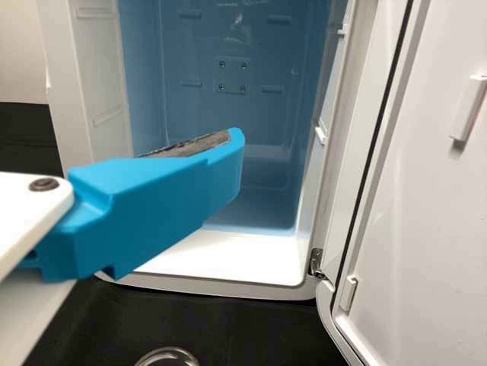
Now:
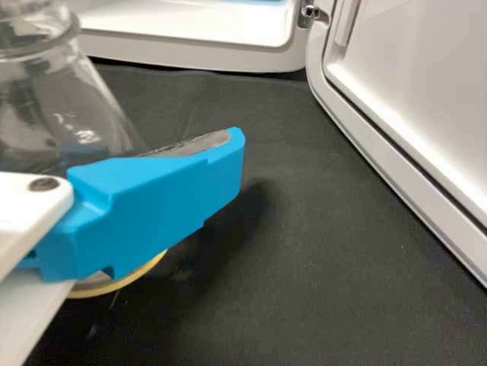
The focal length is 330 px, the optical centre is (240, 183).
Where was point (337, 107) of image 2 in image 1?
[347, 353]
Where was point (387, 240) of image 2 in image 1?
out of view
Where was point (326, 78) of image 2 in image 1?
[336, 326]
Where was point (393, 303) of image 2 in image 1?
out of view
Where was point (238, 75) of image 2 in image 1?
[262, 301]
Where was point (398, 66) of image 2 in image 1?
[391, 349]
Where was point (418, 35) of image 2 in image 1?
[402, 338]
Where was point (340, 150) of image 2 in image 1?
out of view
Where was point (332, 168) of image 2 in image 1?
out of view
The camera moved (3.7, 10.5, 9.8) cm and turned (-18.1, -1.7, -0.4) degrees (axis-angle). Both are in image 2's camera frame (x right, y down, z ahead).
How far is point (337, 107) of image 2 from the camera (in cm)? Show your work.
Match in image 1: (347, 353)
Lens distortion: small
With the camera's turn undone = (347, 353) rotated by (18.1, 1.7, 0.4) degrees = (346, 238)
Parallax in y = 238 - 107 = 131 px
Pixels from centre = 238 - 183 = 55 px
Depth = (focal length * move down - pixels from centre * move ahead) / parallax = (330 * 10.5 - 55 * 9.8) / 131 = (3465 - 539) / 131 = 2926 / 131 = 22.3 cm
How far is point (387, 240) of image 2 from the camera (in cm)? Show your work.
Match in image 1: out of view, so can't triangulate
Estimated depth ~ 17.6 cm
